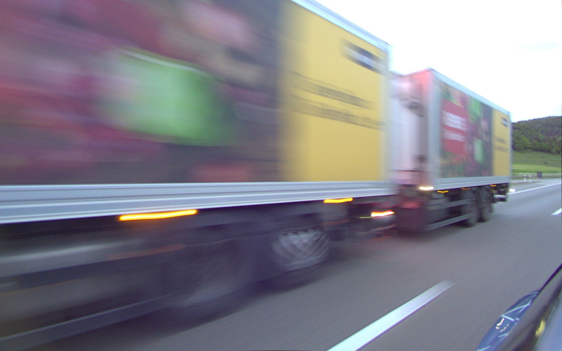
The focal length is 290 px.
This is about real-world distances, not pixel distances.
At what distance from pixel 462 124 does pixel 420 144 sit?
5.99ft

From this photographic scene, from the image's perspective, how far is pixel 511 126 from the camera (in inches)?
423

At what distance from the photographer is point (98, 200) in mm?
2205

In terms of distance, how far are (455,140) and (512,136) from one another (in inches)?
232

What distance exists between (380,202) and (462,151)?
3707 millimetres

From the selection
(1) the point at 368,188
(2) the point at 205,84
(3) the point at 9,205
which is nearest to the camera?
(3) the point at 9,205

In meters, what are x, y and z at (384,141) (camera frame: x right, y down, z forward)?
(1.82, -0.51, 4.94)

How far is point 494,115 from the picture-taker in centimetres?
929

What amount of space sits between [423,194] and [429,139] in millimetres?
1544

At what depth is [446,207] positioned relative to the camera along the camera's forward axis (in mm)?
7024

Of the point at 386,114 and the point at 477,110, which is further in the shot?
the point at 477,110

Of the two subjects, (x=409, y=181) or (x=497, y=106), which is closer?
(x=409, y=181)

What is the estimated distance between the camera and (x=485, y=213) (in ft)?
29.9

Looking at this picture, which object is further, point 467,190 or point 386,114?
point 467,190

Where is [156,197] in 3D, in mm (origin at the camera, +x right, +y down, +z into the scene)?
(-1020, 204, 2457)

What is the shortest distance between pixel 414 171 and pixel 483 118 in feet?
12.6

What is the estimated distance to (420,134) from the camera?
654 centimetres

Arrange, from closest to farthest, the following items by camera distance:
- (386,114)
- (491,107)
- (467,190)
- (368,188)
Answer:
(368,188), (386,114), (467,190), (491,107)

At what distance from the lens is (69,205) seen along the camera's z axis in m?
2.08

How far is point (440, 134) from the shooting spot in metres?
6.46

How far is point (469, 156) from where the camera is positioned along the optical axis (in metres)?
7.77

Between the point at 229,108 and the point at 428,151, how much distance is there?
5045 mm

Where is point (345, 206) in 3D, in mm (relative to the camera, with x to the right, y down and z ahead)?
(1142, 549, 4866)
